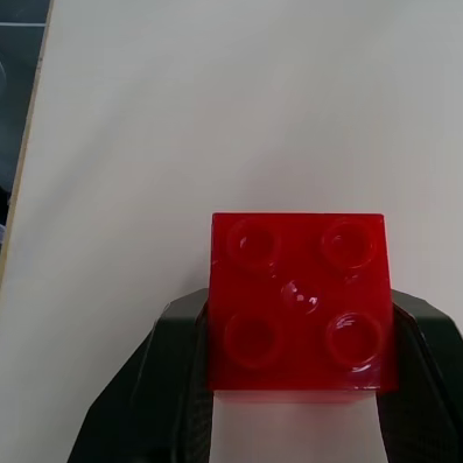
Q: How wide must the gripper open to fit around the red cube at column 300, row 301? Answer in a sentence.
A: To fit around the red cube at column 300, row 301, the fingers should spread 31 mm.
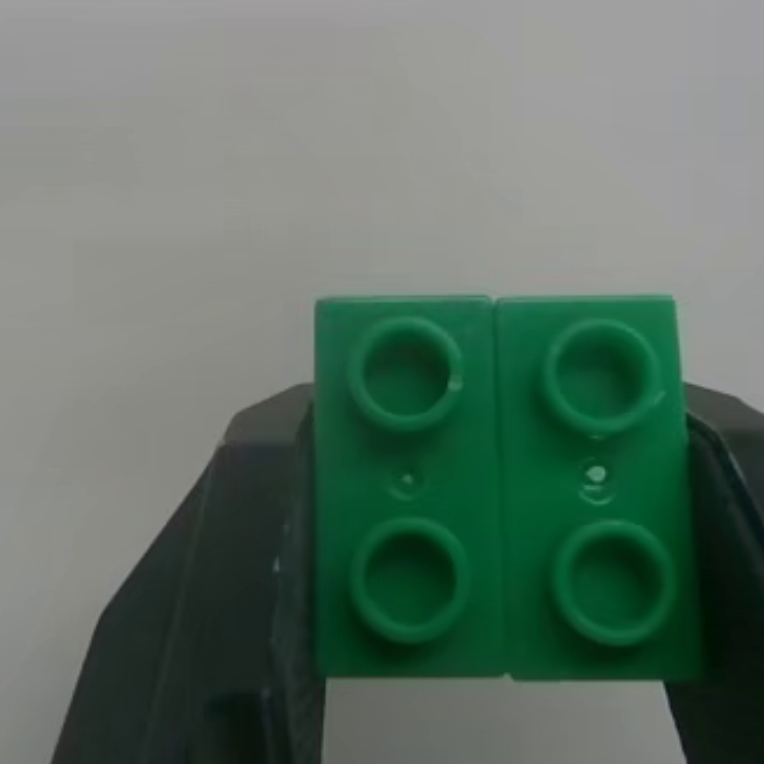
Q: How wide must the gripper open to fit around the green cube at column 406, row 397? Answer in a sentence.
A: To fit around the green cube at column 406, row 397, the fingers should spread 16 mm.
